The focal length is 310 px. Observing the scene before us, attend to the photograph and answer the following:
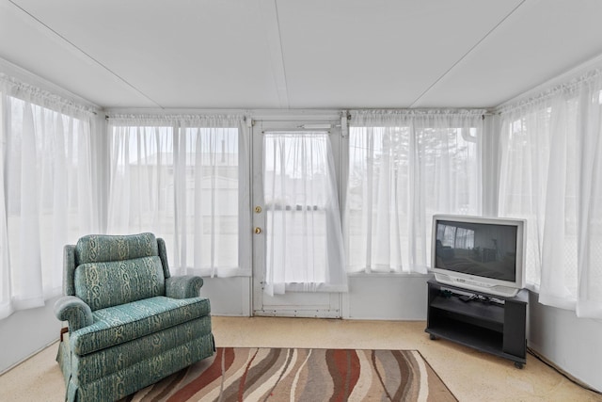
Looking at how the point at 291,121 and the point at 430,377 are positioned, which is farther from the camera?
the point at 291,121

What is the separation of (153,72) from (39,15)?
0.77 meters

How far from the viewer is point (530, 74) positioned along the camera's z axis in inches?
93.5

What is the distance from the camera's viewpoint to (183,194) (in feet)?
10.8

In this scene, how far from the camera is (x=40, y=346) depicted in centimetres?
259

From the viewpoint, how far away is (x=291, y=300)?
338 cm

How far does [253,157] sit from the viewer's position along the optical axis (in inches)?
133

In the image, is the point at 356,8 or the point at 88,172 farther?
the point at 88,172

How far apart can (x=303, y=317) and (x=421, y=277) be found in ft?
4.46

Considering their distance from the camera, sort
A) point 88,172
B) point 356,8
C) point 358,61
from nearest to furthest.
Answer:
point 356,8 < point 358,61 < point 88,172

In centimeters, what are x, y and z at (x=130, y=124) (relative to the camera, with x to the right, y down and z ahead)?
(-184, -82, 332)

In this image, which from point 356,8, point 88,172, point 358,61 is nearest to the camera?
point 356,8

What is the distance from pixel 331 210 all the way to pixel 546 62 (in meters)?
2.08

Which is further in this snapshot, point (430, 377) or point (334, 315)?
point (334, 315)

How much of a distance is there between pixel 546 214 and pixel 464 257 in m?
0.71

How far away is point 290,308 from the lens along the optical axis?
3381 millimetres

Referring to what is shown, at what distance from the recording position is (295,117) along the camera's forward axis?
3352 mm

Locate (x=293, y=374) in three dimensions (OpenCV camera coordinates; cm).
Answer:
(-6, 130, 230)

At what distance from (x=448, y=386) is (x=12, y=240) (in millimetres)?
3350

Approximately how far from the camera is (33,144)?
243cm

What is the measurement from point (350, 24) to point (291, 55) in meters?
0.50

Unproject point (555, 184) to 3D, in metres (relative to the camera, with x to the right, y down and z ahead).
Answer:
(1.96, -0.12, 2.36)

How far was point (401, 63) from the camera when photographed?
2.18 m
